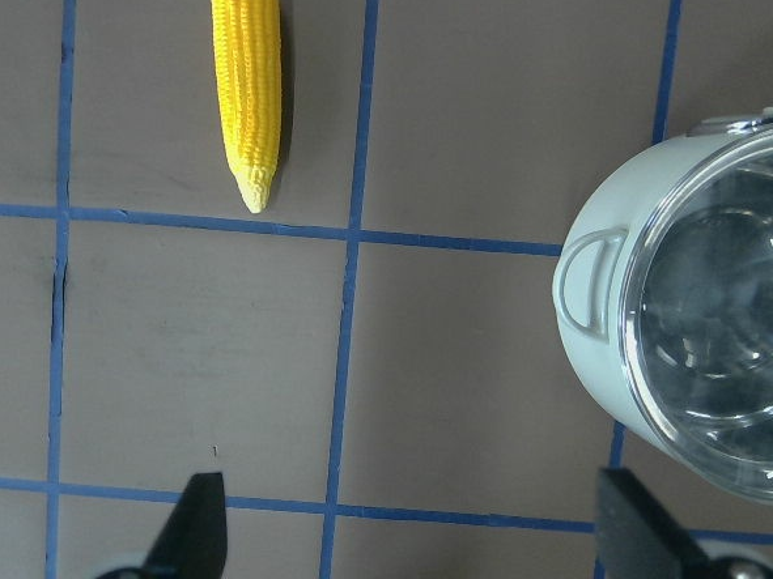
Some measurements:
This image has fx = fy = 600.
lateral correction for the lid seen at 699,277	right by 253 mm
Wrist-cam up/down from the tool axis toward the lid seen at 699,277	up
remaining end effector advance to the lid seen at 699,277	313 mm
